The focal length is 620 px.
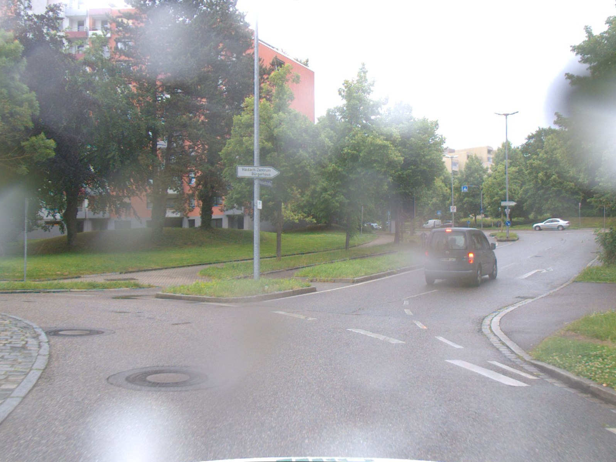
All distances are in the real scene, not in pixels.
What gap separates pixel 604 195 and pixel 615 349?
59.9ft

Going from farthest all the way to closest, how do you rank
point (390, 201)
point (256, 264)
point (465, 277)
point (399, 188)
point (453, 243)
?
point (390, 201)
point (399, 188)
point (256, 264)
point (453, 243)
point (465, 277)

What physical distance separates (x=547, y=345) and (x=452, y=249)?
11250mm

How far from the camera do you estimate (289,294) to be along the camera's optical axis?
1721 cm

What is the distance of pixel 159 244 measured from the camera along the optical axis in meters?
43.3

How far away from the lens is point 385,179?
134 ft

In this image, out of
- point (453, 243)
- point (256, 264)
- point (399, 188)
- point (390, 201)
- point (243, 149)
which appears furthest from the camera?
point (390, 201)

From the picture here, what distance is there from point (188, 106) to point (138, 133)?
368 centimetres

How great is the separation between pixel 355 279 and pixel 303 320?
9.86 meters

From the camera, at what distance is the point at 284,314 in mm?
12768

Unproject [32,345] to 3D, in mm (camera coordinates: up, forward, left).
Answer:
(-1401, 7923, 3541)

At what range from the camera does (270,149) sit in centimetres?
3467

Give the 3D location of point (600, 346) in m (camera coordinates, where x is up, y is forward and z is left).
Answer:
(-1.44, 8.26, -3.83)

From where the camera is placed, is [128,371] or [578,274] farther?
[578,274]

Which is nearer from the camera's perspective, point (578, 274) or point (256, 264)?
point (578, 274)

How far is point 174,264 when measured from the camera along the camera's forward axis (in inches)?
1244

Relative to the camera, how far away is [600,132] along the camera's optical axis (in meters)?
23.4

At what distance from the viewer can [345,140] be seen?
3964 centimetres

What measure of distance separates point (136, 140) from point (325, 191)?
40.9ft

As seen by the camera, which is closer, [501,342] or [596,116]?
[501,342]

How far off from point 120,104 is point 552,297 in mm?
32428

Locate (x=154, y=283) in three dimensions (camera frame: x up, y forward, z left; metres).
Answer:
(-2.02, 24.95, 6.18)

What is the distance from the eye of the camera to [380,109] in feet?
134
